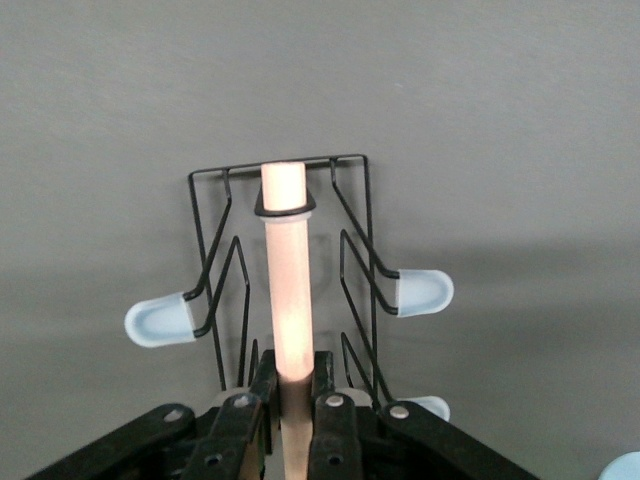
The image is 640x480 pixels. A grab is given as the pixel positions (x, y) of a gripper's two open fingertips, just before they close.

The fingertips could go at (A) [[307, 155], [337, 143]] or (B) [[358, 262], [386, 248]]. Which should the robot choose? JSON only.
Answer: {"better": "B", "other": "slips"}

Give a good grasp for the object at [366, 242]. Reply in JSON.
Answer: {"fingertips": [[330, 214], [358, 196]]}

